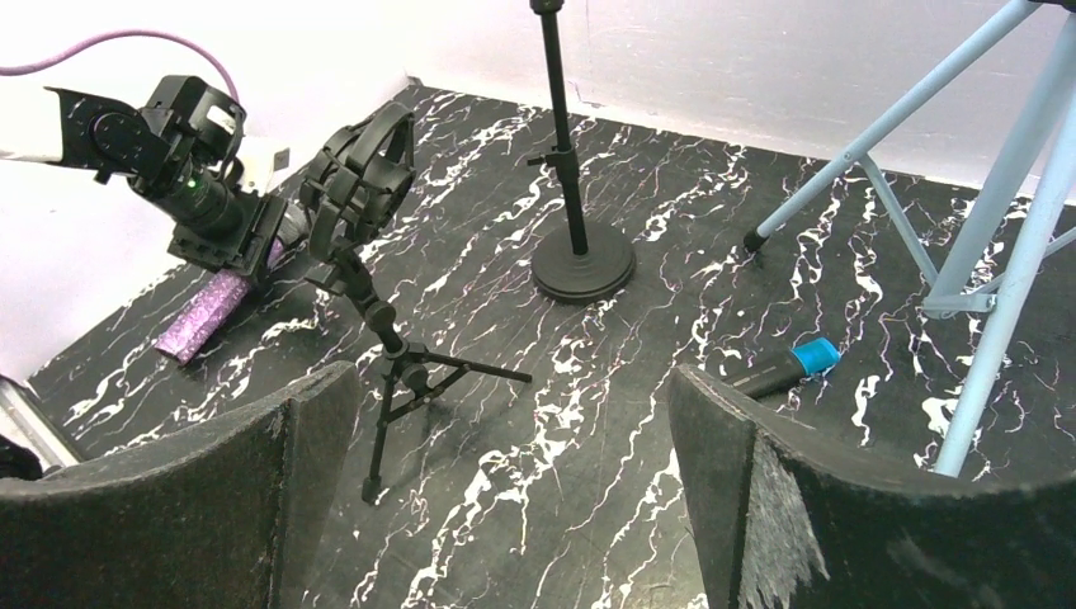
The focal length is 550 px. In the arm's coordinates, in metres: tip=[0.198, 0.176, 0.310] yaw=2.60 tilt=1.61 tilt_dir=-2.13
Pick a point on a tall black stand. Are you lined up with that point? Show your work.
Tall black stand: at (565, 152)
Where the gripper would land if lowered straight down: below the picture
Error right in the picture ≈ 0.007 m
Error up in the picture ≈ 0.338 m
Picture right, in the arm's axes = (cos(yaw), sin(yaw)) = (cos(2.60), sin(2.60)) = (-0.857, 0.516)
Picture up, in the arm's axes = (-sin(yaw), cos(yaw)) = (-0.516, -0.857)
Move = error right × picture right + error up × picture up = 0.007 × (-0.857, 0.516) + 0.338 × (-0.516, -0.857) = (-0.180, -0.286) m
Target = tip + move = (0.198, 0.176) + (-0.180, -0.286) = (0.018, -0.110) m
Distance to move = √((-0.180)² + (-0.286)²) = 0.338 m
Lined up (within 0.02 m)? 0.338 ≥ 0.02, so no
